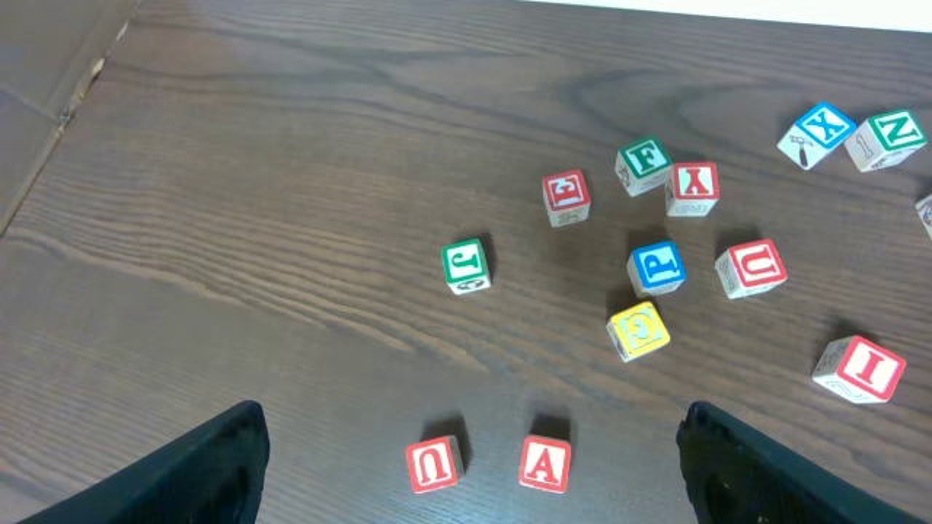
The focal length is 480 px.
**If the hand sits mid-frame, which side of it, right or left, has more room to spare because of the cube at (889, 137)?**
left

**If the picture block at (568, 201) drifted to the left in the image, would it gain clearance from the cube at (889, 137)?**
yes

